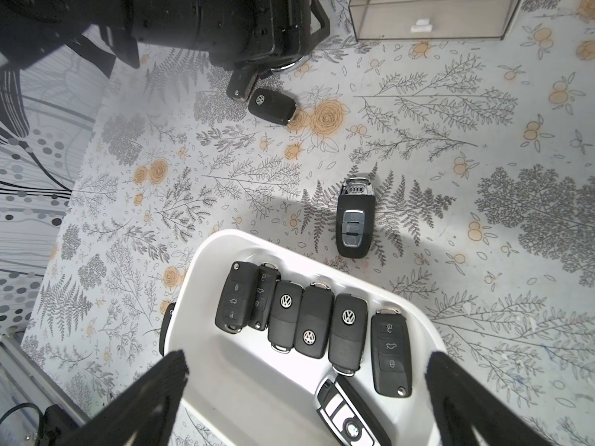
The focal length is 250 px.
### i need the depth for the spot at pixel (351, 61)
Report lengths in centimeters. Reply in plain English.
Measured from the camera, the spot at pixel (351, 61) is 29.9 cm away.

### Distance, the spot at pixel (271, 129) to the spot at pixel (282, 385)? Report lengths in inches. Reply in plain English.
The distance separating the spot at pixel (271, 129) and the spot at pixel (282, 385) is roughly 11.2 in.

